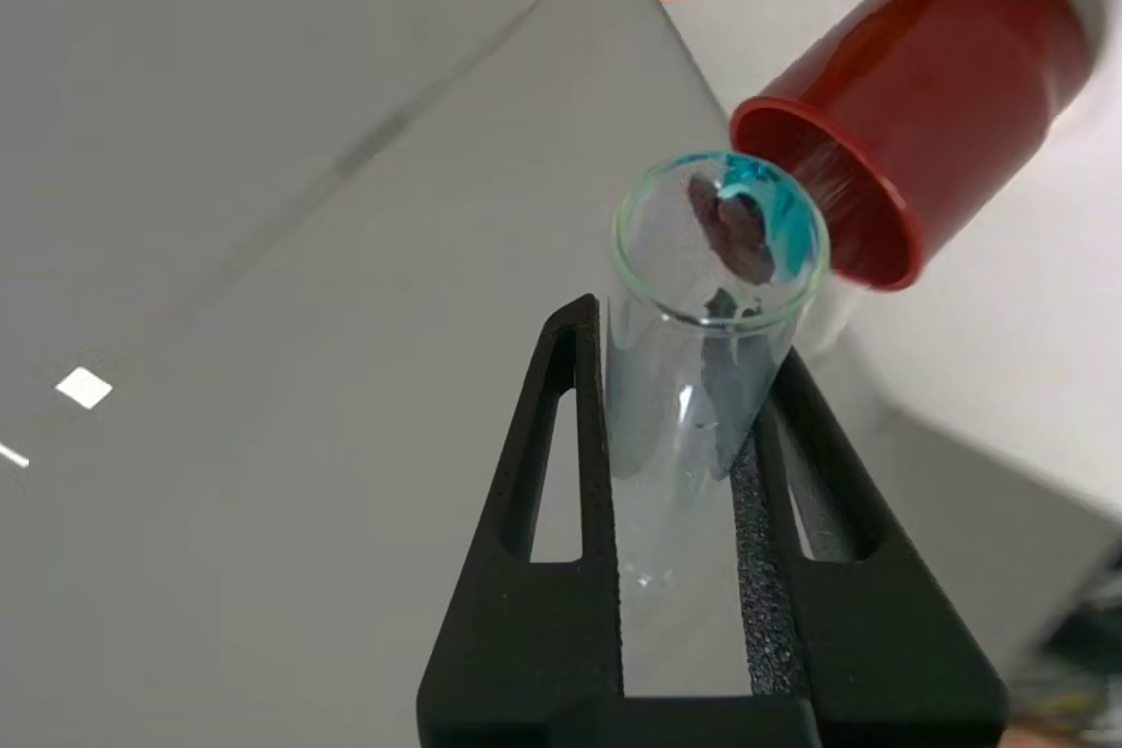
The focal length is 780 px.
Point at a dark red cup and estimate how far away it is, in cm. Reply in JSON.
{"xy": [906, 117], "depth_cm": 22.2}
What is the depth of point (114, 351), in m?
0.376
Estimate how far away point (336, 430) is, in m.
0.436
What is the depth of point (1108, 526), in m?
0.859
